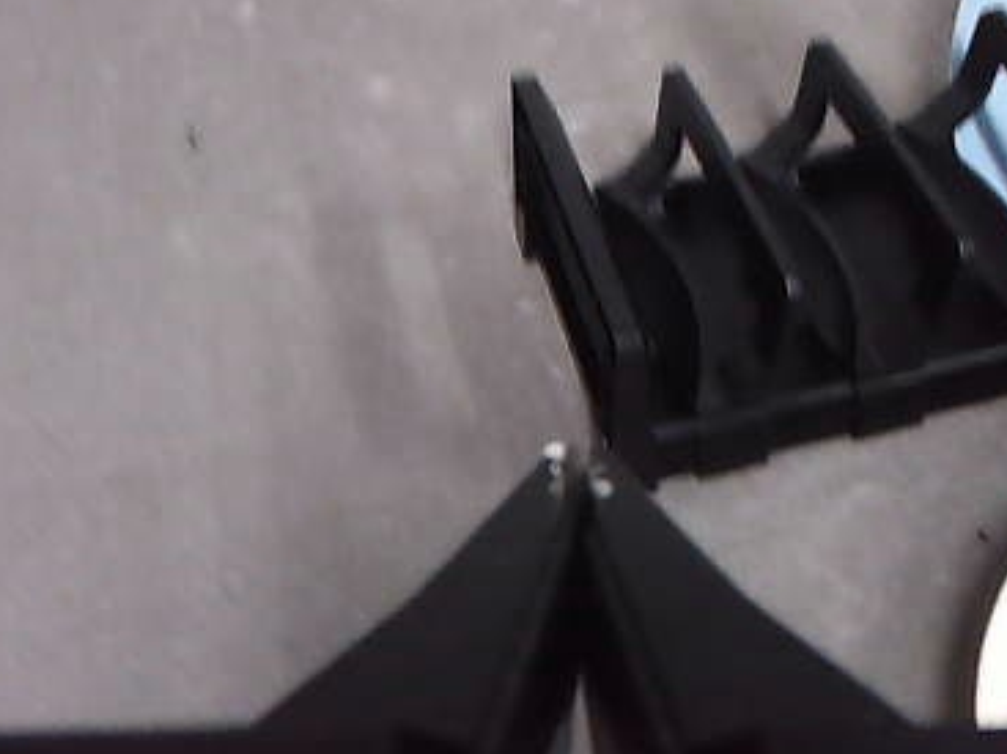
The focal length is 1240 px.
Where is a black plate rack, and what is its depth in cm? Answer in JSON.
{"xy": [797, 292], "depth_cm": 35.4}
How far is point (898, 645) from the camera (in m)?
0.356
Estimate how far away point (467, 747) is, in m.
0.075
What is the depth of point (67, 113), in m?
0.516
